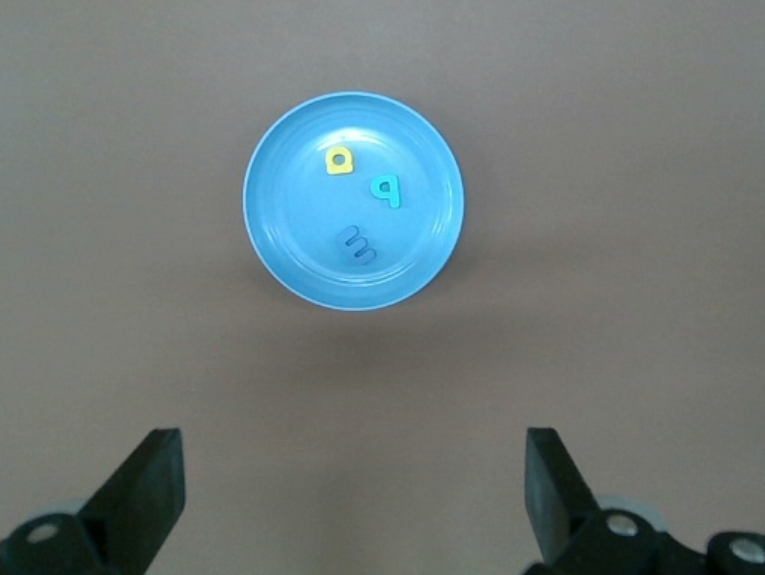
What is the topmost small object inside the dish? A yellow letter "a"
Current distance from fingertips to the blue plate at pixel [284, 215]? 391 millimeters.
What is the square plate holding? The plate is round, not square, and it holds three small letter-shaped pieces.
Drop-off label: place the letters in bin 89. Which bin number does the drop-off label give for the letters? The label says the letters go in bin 89.
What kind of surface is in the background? It is a plain, smooth, grayish-brown surface.
